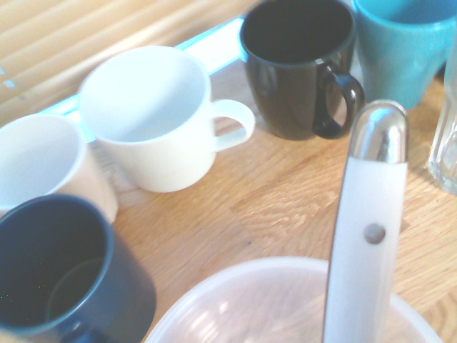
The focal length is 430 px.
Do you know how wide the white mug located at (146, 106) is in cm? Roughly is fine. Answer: About 9 cm
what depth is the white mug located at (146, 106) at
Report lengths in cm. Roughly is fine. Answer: About 38 cm
